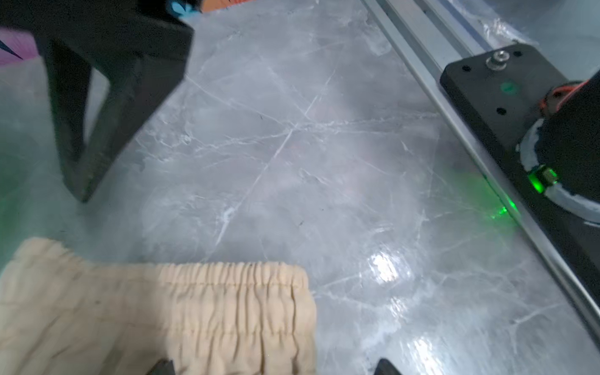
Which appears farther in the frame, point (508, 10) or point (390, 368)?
point (508, 10)

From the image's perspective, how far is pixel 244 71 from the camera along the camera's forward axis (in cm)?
24.0

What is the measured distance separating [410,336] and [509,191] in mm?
106

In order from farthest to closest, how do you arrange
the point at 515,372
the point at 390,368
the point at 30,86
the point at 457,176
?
the point at 30,86 > the point at 457,176 > the point at 515,372 > the point at 390,368

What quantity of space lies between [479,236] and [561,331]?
0.176 feet

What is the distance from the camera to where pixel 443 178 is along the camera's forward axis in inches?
7.50

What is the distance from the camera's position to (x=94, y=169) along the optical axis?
0.108 meters

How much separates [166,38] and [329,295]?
5.13 inches

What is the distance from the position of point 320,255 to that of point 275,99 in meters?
0.121

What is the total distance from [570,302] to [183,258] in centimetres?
20.8

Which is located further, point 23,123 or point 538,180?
point 23,123

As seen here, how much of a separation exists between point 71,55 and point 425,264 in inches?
7.56

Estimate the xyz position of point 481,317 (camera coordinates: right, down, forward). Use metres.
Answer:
(0.092, 0.063, 0.150)

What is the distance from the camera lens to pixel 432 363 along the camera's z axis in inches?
5.45

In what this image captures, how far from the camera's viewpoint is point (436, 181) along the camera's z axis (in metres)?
0.190

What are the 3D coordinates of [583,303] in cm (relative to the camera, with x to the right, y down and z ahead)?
(14.3, 5.6, 15.4)

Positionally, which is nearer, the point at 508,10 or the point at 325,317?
the point at 325,317

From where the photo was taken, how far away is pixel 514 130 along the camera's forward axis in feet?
0.634

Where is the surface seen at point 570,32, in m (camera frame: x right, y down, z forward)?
(0.207, -0.110, 0.251)

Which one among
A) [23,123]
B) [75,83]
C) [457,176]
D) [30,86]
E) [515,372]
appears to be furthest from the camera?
[30,86]

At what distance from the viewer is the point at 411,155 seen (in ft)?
0.654

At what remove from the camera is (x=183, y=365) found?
105mm

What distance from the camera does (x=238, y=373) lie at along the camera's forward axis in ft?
0.347
